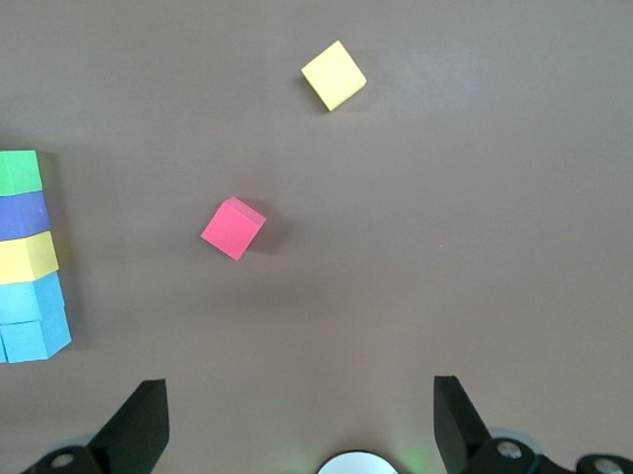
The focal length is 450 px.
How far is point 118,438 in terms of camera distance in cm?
11.8

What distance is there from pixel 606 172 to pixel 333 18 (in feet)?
1.483

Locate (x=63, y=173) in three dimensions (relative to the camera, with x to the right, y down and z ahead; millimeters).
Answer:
(-376, -95, 677)

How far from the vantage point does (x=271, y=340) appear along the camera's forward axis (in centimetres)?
71.6

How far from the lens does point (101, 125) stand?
0.659 metres

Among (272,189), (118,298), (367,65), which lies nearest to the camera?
(367,65)

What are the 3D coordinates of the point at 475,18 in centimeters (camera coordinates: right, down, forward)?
(22.1, -30.3, 60.5)

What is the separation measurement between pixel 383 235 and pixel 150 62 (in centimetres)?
41.8

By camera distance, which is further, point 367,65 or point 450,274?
point 450,274

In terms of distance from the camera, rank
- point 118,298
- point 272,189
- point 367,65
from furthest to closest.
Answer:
point 118,298
point 272,189
point 367,65

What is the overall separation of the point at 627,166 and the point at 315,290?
493mm

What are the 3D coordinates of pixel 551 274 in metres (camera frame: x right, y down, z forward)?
(0.357, 0.058, 0.673)

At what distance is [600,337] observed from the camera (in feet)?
2.263

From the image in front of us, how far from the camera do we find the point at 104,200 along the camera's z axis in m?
0.682

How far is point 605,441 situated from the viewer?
726mm

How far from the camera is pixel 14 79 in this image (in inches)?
25.66

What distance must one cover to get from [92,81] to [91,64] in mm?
23

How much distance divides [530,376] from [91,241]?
2.346 ft

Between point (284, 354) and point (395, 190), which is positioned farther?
point (284, 354)

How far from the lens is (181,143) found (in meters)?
0.659

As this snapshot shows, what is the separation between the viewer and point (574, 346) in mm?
695

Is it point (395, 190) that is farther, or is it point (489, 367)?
point (489, 367)

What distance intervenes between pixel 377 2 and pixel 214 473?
2.555 feet
